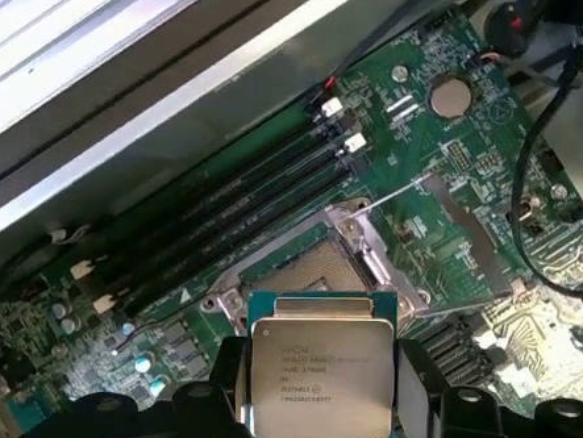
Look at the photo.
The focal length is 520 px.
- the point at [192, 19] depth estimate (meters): 0.11
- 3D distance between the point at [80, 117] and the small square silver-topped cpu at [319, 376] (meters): 0.09
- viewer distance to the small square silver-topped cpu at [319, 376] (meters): 0.14
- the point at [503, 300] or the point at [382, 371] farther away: point at [503, 300]
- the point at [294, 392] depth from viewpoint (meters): 0.14
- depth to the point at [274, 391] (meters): 0.14
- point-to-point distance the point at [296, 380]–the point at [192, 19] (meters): 0.10
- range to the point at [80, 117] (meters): 0.11
